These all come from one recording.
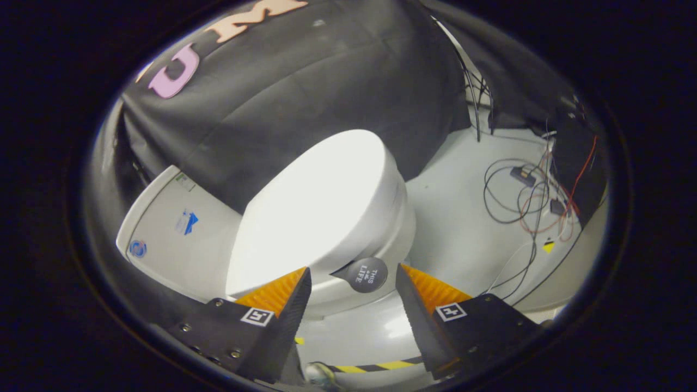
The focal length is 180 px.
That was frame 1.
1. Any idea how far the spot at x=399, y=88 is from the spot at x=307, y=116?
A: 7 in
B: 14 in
B
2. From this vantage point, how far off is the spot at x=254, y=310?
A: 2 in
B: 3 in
B
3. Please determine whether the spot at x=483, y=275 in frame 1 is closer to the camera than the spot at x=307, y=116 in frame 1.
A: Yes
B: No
A
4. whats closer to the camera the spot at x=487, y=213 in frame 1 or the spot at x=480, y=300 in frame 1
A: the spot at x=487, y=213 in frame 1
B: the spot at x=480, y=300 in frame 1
B
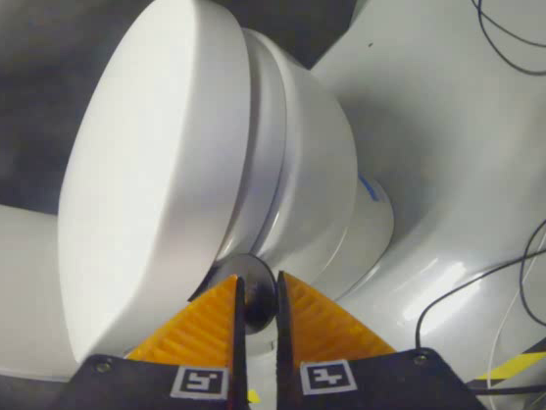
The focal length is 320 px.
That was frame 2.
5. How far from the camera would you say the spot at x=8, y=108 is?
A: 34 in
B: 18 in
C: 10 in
B
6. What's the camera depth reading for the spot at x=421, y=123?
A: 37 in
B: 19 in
B
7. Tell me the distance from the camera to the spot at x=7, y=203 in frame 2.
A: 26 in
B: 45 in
A
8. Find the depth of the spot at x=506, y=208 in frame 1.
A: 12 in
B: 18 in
B
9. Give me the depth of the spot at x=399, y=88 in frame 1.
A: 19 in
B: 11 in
A
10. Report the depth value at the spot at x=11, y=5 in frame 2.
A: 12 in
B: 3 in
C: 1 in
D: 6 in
A
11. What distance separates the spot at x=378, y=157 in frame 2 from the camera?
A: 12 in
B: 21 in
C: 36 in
B
